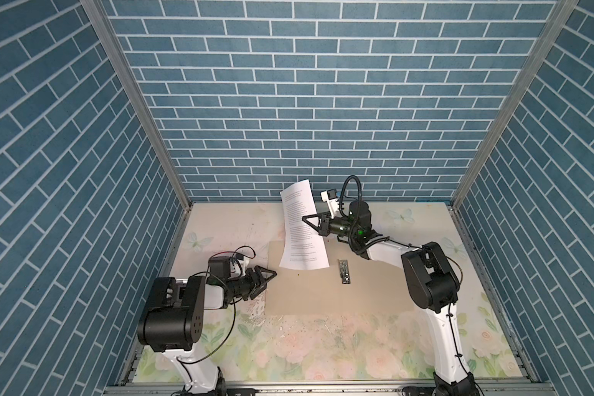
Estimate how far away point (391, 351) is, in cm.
84.7
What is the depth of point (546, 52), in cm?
80.2
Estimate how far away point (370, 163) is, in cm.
112.1
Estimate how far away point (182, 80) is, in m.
0.882
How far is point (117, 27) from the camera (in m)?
0.772
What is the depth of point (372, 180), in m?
1.194
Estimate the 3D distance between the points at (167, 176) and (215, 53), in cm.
52.4
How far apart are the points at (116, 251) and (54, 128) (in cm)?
34.9
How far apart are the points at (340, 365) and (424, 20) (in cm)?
98.3
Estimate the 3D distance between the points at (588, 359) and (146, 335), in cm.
97.7
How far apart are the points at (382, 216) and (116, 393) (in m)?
1.081
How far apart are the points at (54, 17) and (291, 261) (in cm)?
87.5
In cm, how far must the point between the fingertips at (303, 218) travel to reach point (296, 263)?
17.8
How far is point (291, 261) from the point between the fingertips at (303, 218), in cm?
18.9
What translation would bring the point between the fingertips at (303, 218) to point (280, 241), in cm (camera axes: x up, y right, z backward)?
-8.5, -9.5, -16.4
